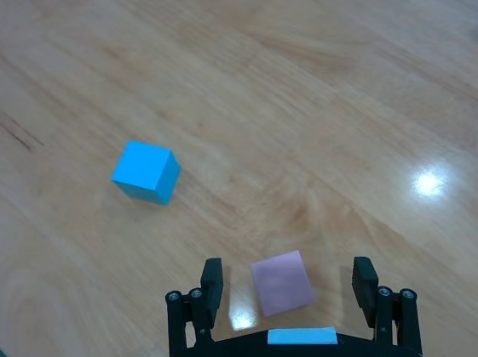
Hey, how wide's the light blue block located at (146, 172)?
Roughly 4.0 centimetres.
